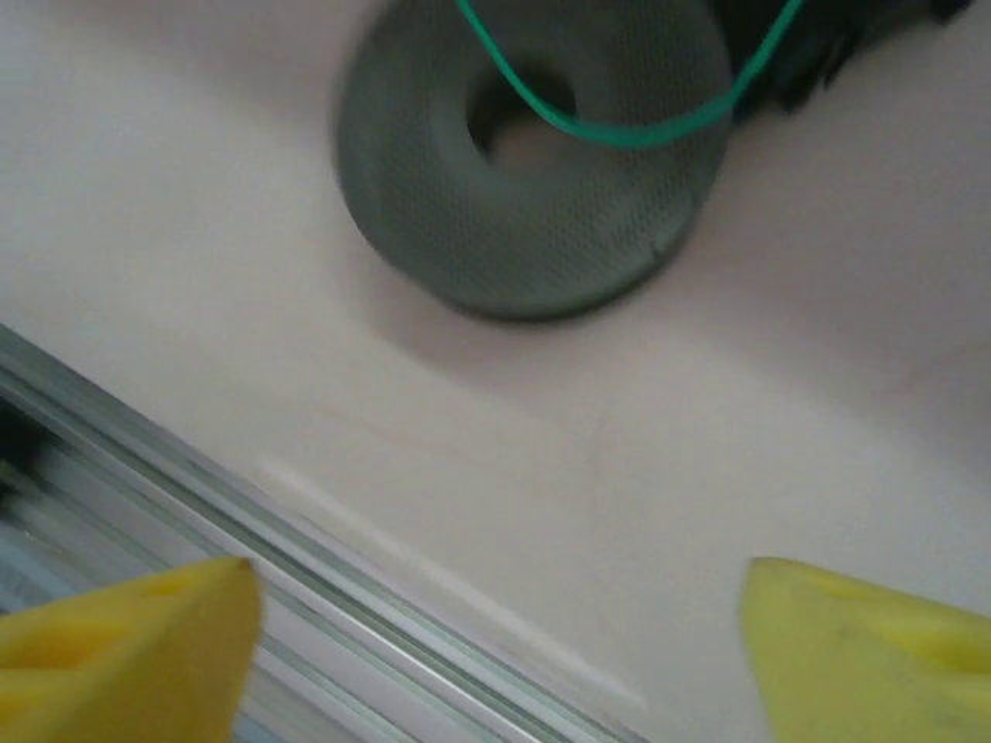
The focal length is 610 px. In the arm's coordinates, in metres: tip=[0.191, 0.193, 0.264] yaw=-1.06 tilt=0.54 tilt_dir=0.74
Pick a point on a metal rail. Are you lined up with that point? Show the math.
Metal rail: at (310, 542)
Spot straight below the gripper: (560, 455)
Error right in the image ≈ -0.154 m
Error up in the image ≈ -0.056 m
Image right, in the arm's axes = (cos(yaw), sin(yaw)) = (cos(-1.06), sin(-1.06)) = (0.489, -0.872)
Image up, in the arm's axes = (-sin(yaw), cos(yaw)) = (0.872, 0.489)
Move = error right × image right + error up × image up = -0.154 × (0.489, -0.872) + (-0.056) × (0.872, 0.489) = (-0.124, 0.107) m
Goal = tip + move = (0.191, 0.193) + (-0.124, 0.107) = (0.067, 0.300) m
Distance to move = √((-0.124)² + 0.107²) = 0.164 m
Lined up (within 0.02 m)? 0.164 ≥ 0.02, so no
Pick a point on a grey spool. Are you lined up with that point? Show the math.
Grey spool: at (465, 217)
Spot straight below the gripper: (560, 455)
Error right in the image ≈ -0.045 m
Error up in the image ≈ 0.123 m
Image right, in the arm's axes = (cos(yaw), sin(yaw)) = (cos(-1.06), sin(-1.06)) = (0.489, -0.872)
Image up, in the arm's axes = (-sin(yaw), cos(yaw)) = (0.872, 0.489)
Move = error right × image right + error up × image up = -0.045 × (0.489, -0.872) + 0.123 × (0.872, 0.489) = (0.085, 0.099) m
Goal = tip + move = (0.191, 0.193) + (0.085, 0.099) = (0.276, 0.292) m
Distance to move = √(0.085² + 0.099²) = 0.130 m
Lined up (within 0.02 m)? 0.130 ≥ 0.02, so no
